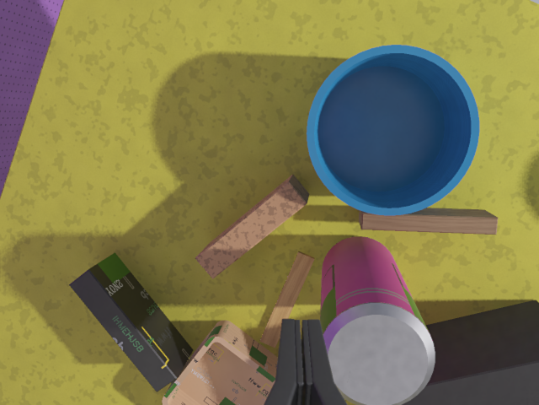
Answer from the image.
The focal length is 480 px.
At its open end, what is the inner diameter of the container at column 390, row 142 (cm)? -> 8.6 cm
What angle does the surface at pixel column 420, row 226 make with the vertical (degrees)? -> 88°
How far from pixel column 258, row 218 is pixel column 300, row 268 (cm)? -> 6.4 cm
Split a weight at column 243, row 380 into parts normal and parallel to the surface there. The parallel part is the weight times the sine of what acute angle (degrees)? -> 0°
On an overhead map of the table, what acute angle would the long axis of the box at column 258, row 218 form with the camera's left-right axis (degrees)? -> 40°
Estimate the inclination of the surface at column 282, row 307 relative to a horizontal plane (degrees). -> 0°
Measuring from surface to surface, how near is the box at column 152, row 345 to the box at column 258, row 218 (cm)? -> 6.5 cm
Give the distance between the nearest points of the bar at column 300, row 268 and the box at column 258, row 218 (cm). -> 2.8 cm
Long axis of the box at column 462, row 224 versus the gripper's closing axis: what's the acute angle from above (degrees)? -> 1°
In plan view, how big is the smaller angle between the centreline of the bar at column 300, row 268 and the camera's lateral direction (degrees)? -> 68°
